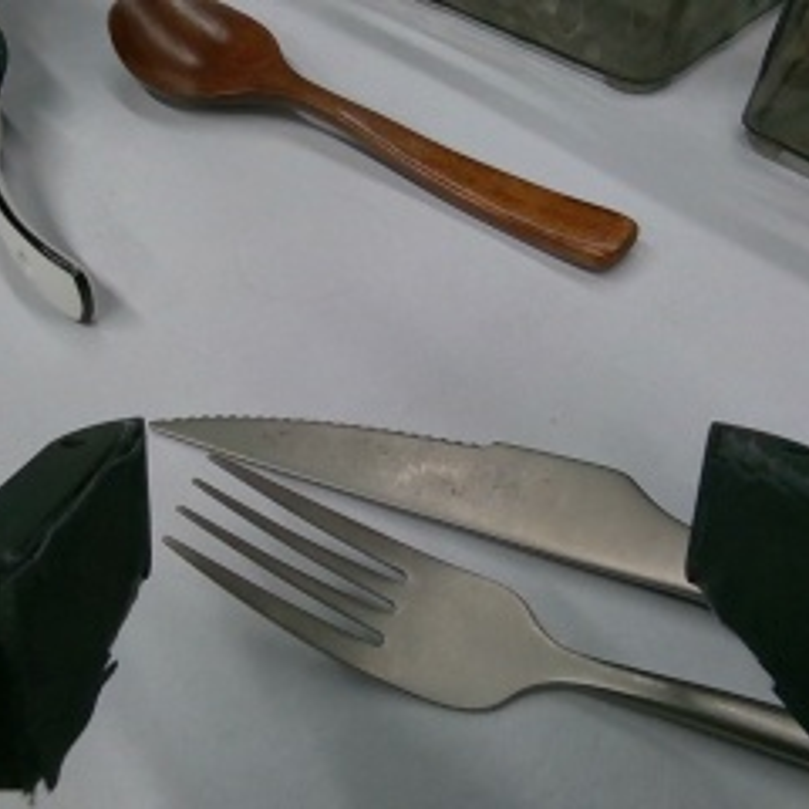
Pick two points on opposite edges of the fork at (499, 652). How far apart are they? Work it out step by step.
Real span ~ 2.0 cm
Edge pixels: (473, 711), (523, 600)
Span in the image = sqrt((523 - 473)**2 + (711 - 600)**2) = 122 px
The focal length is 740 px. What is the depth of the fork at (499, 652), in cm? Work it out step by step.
Distance = focal length * real span / span in the image = 740 * 2.0 / 122 = 12.1 cm
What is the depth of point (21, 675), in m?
0.060
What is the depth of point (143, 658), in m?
0.128
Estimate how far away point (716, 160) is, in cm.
18.3
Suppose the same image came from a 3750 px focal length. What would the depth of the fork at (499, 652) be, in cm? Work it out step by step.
Distance = focal length * real span / span in the image = 3750 * 2.0 / 122 = 61.5 cm
